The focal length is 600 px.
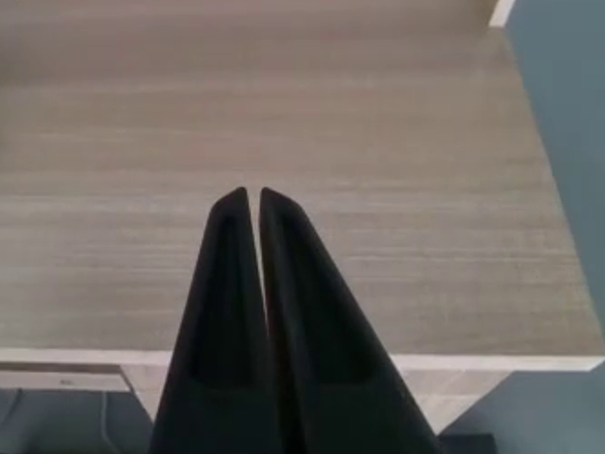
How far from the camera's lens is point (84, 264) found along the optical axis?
0.418m

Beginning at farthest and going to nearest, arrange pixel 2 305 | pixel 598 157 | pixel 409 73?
1. pixel 598 157
2. pixel 409 73
3. pixel 2 305

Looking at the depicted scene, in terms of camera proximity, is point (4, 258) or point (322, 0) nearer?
point (4, 258)

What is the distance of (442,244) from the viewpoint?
462mm

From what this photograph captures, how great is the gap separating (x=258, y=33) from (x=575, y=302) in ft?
1.153

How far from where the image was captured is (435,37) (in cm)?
57.9

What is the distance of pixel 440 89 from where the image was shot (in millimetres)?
546

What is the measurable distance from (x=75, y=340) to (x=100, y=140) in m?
0.180

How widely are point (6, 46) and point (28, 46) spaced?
0.071 ft

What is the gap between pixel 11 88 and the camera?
505mm

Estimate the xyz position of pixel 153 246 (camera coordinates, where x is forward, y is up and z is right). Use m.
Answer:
(0.434, -0.014, -0.112)

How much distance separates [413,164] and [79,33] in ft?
1.105

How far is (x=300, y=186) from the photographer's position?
0.478 m

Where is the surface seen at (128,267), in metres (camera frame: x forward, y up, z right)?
(0.421, -0.030, -0.128)

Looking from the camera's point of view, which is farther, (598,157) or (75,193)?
(598,157)

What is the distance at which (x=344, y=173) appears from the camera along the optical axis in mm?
490

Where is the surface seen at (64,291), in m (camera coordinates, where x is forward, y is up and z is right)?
(0.405, -0.046, -0.170)

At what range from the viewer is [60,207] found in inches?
17.41

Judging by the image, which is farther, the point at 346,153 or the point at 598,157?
the point at 598,157

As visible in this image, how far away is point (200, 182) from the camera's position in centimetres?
47.0

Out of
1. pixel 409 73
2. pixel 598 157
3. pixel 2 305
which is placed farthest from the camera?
pixel 598 157

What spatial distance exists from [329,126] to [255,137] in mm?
64

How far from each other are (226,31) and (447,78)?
0.207 meters
